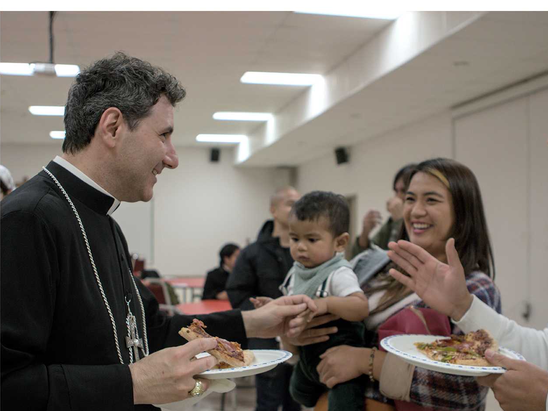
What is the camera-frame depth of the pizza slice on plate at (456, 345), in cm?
146.2
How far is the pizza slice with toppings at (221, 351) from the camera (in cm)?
135.2
